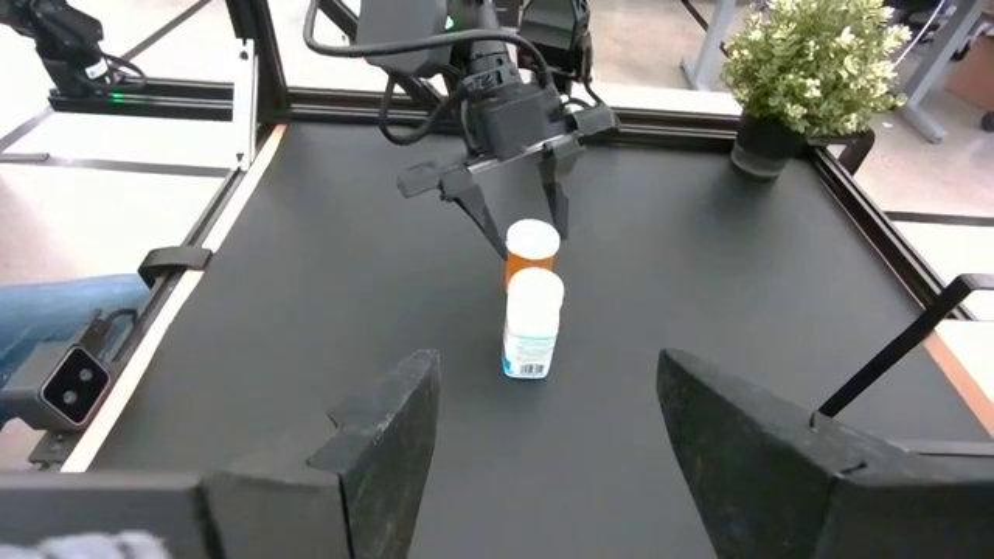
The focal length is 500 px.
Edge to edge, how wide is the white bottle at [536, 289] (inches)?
1.5 inches

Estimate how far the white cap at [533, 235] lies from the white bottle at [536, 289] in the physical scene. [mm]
85 millimetres

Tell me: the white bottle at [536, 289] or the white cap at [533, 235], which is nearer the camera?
the white bottle

